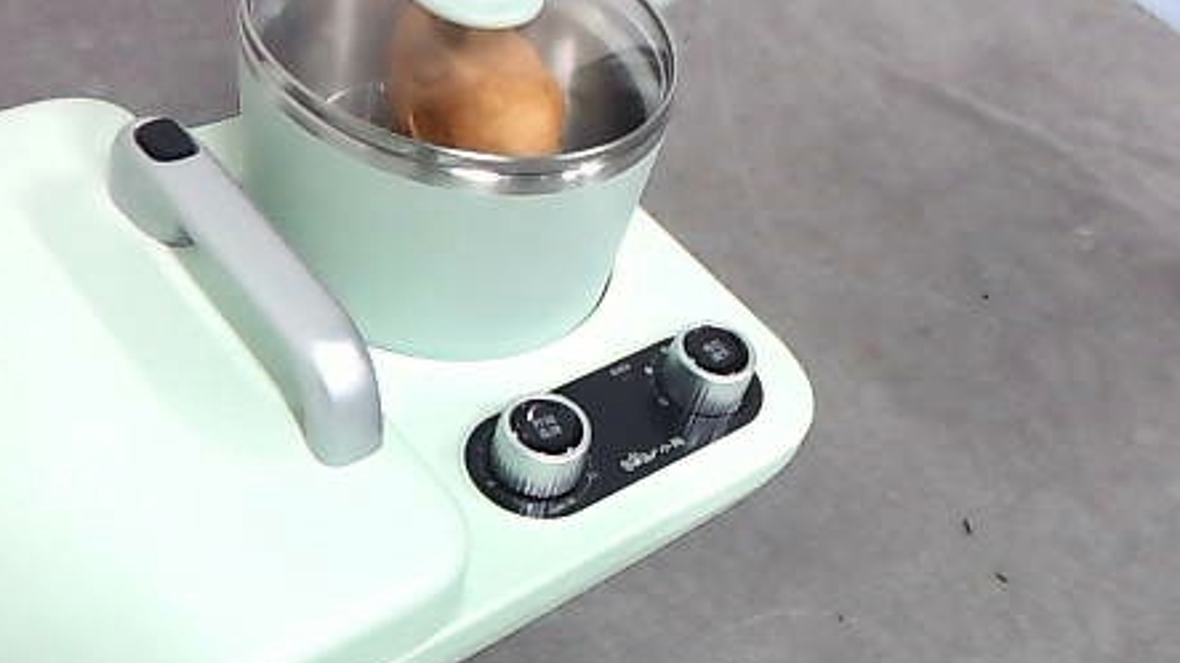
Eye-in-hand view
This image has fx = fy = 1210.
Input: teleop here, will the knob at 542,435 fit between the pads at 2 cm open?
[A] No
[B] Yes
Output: [A] No
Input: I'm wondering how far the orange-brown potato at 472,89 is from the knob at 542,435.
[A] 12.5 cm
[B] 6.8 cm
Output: [A] 12.5 cm
